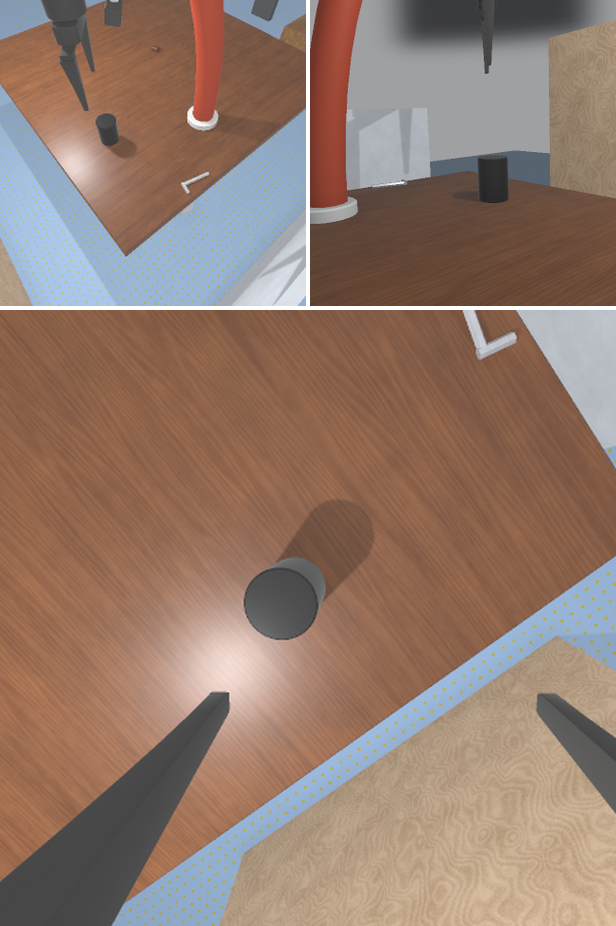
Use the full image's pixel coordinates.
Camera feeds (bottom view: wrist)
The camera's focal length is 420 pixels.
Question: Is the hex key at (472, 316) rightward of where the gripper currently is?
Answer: Yes

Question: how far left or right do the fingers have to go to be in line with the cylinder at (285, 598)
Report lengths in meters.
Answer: About 0.060 m left, I think.

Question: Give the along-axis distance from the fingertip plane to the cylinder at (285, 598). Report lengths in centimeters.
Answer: Close to 16.0 cm.

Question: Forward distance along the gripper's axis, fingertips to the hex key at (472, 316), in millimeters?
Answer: About 233 mm.

